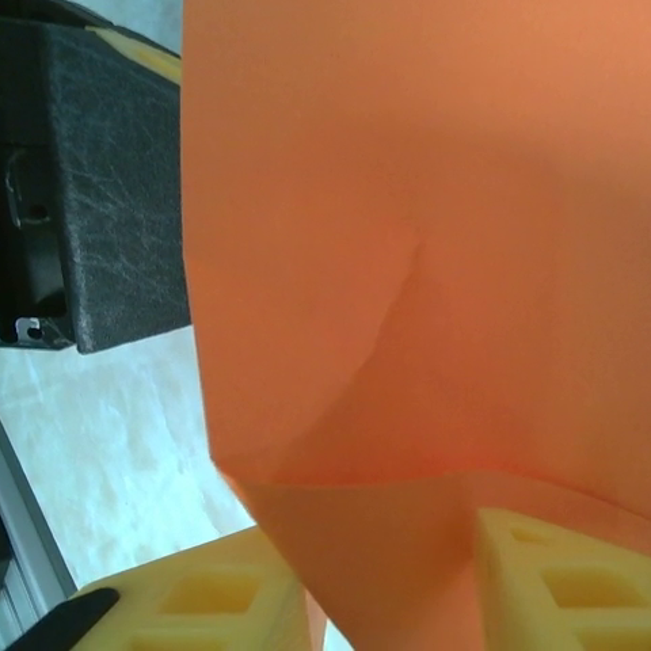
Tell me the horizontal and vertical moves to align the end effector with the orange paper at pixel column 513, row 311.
right by 0.021 m, up by 0.031 m

